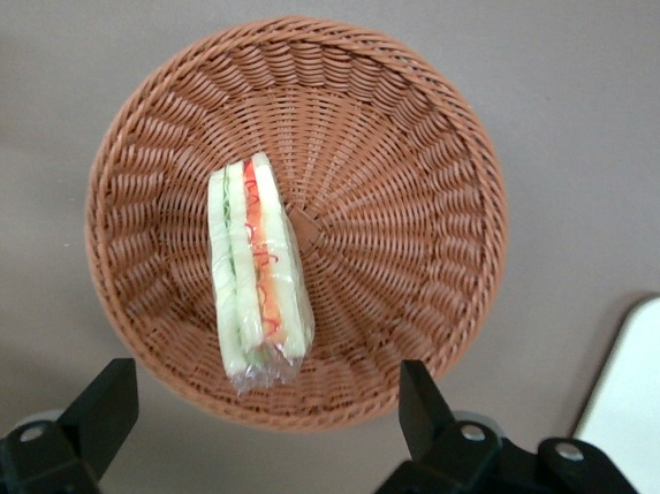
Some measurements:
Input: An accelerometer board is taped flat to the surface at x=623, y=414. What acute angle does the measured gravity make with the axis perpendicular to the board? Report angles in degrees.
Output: 2 deg
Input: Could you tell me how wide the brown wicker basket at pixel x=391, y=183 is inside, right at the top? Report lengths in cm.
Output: 27 cm
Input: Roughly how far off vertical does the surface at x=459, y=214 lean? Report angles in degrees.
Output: 32 deg
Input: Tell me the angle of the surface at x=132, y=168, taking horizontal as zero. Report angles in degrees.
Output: 60 deg
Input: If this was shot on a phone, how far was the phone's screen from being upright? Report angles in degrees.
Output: 77 deg
